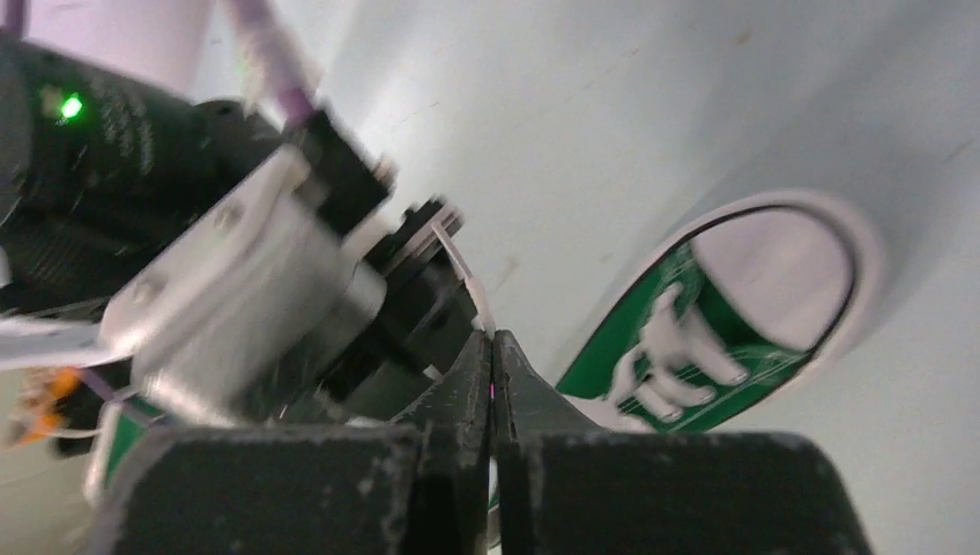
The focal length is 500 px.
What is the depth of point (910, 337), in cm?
22.2
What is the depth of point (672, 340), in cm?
23.5
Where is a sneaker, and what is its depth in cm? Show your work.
Pixel: (747, 303)
Opposite edges: (675, 234), (764, 397)
Size in the image = √((764 - 675)² + (397 - 234)²) = 186 px
Actual size ≈ 8.6 cm
Distance from the camera = focal length · actual size / size in the image = 500 · 8.6 / 186 = 23.1 cm
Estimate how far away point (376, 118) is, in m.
0.42
